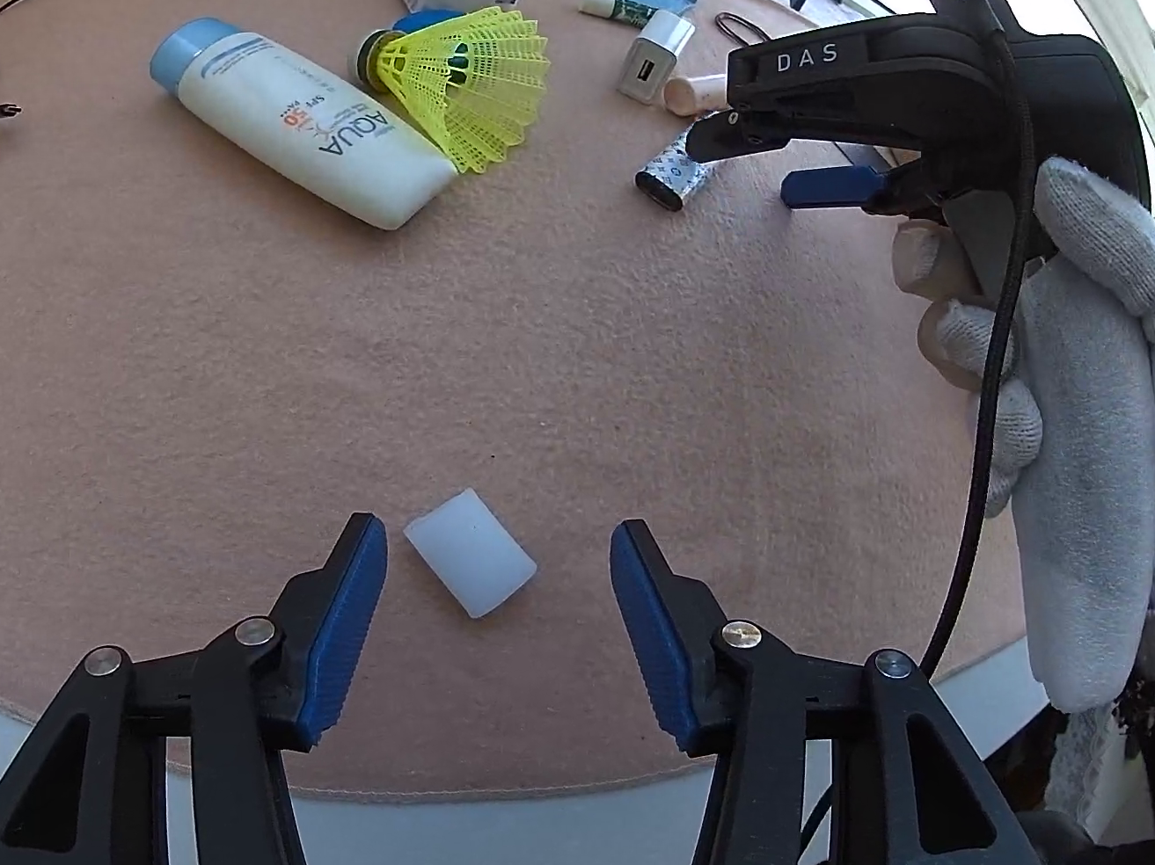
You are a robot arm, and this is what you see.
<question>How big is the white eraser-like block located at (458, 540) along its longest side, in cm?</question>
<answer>I'd guess 3.0 cm.</answer>
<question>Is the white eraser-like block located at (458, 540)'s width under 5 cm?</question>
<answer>Yes.</answer>
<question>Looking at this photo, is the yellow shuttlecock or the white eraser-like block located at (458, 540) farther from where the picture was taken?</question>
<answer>The yellow shuttlecock, it's more distant.</answer>
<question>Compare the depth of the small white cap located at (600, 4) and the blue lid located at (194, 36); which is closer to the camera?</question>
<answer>The blue lid, by the look of it.</answer>
